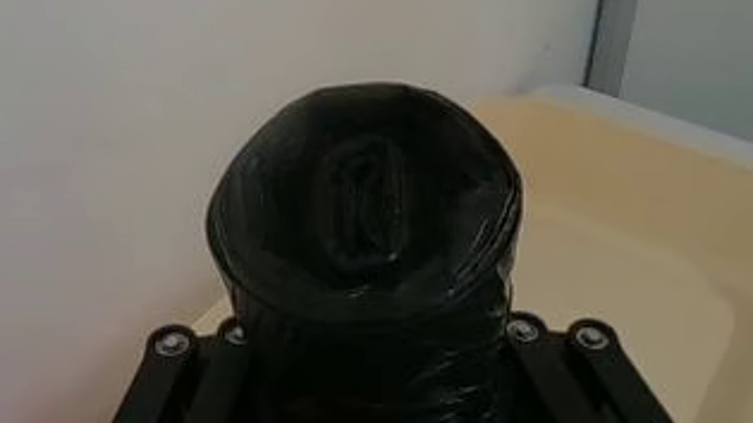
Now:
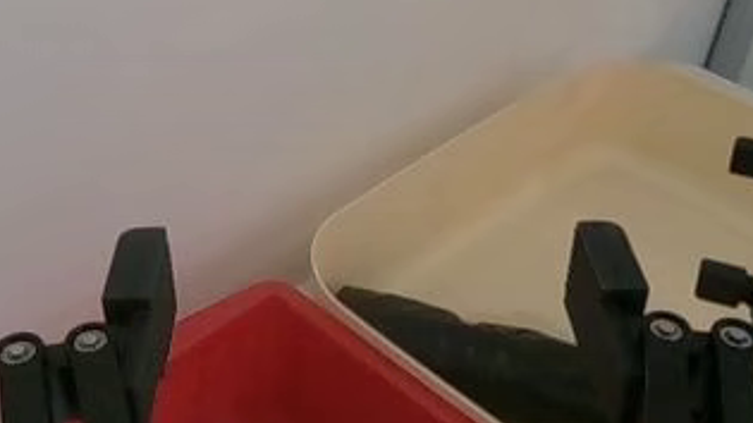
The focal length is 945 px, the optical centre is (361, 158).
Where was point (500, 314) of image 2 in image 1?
hidden
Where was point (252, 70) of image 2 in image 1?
[70, 179]
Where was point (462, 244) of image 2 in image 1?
hidden
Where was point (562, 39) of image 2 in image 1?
[429, 81]
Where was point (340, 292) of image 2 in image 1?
hidden
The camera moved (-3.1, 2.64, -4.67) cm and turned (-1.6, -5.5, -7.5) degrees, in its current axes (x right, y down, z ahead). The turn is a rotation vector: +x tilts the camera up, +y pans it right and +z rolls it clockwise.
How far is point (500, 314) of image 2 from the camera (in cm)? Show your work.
In image 1: hidden, so can't triangulate
Depth ≈ 58.6 cm
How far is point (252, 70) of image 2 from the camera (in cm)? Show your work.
In image 1: (70, 179)
Lens distortion: small
With the camera's turn undone = (70, 179) rotated by (1.6, 5.5, 7.5) degrees = (168, 121)
Disparity in x = 168 - 252 = -84 px
Pixels from centre = 168 - 361 = -193 px
Depth = (focal length × move right - pixels from centre × move ahead) / disparity = (945 × (-3.1) - (-193) × (-4.67)) / (-84) = (-2929.5 - 901.31) / (-84) = -3830.81 / (-84) = 45.6 cm
